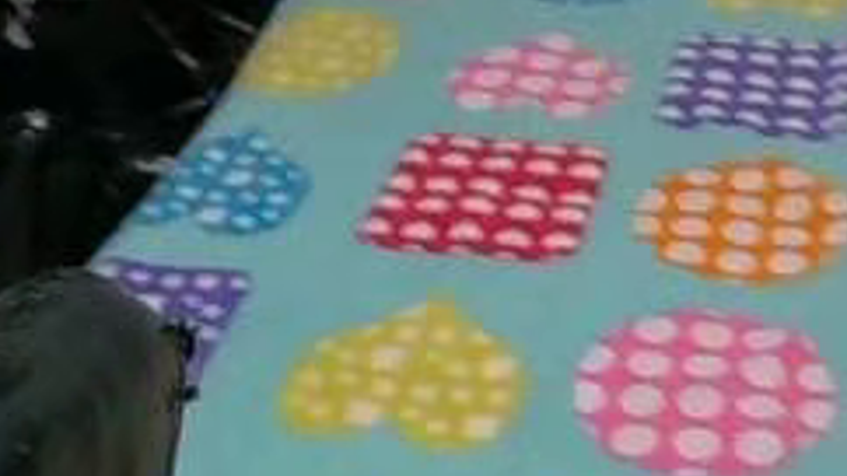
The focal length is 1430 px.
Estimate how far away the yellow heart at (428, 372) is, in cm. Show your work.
Actual size ≈ 11.8 cm
Edges: (304, 358), (522, 384)
Size in pixels = √((522 - 304)² + (384 - 358)²) = 220 px
Distance from the camera = focal length · actual size / size in pixels = 1430 · 11.8 / 220 = 76.7 cm
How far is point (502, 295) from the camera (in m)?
0.80
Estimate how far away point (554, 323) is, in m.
0.77
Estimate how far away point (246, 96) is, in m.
0.99
